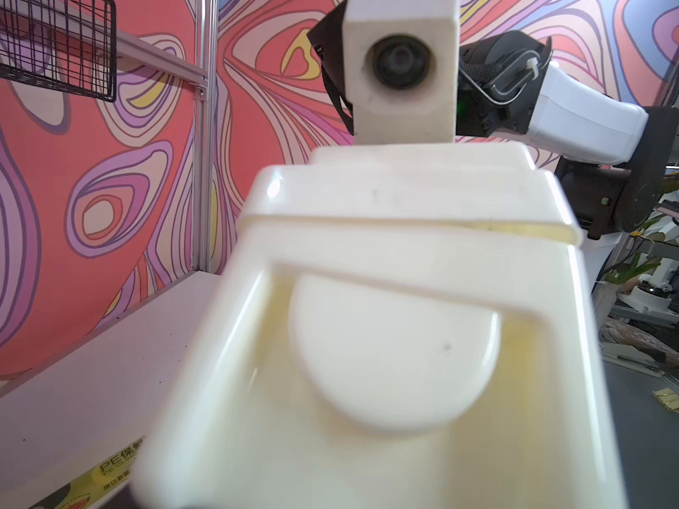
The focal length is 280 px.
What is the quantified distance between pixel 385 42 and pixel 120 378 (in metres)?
0.552

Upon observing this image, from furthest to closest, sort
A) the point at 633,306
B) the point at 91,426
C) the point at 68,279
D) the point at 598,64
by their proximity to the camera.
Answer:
the point at 633,306 → the point at 598,64 → the point at 68,279 → the point at 91,426

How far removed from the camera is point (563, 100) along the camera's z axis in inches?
9.93

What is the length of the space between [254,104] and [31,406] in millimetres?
638

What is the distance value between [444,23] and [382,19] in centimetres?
1.8

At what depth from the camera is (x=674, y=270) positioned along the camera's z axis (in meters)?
1.030

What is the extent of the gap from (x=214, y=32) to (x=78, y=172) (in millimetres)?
418

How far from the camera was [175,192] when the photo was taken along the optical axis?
700mm

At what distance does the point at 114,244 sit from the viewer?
567 millimetres

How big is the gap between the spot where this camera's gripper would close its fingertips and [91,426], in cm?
45.1

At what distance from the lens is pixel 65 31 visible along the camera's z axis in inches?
15.04

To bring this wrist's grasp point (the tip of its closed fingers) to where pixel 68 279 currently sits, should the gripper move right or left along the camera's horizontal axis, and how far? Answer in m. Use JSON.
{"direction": "left", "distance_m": 0.451}

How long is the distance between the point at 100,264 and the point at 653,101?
1150 mm

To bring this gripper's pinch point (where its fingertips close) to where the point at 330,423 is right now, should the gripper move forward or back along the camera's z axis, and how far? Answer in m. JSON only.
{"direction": "back", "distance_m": 0.040}

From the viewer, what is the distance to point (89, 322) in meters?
0.544

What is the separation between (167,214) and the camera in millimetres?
688

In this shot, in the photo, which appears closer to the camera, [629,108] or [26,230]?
[629,108]

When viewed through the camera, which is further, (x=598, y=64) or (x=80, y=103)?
(x=598, y=64)

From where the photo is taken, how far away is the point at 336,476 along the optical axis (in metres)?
0.054

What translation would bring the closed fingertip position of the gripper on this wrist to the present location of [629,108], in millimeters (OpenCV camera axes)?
(299, -192, 182)

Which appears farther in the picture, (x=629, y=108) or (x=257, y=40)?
(x=257, y=40)

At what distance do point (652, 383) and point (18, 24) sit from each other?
1312 millimetres

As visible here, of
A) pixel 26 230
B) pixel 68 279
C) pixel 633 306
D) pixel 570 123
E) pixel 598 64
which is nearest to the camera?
pixel 570 123

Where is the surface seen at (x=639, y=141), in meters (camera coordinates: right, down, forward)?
(0.327, -0.116, 0.290)

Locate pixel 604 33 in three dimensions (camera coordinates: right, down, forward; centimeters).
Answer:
(54.0, -42.1, 54.1)

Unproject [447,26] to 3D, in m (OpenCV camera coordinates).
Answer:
(0.032, -0.062, 0.080)

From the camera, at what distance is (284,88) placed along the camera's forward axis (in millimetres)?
674
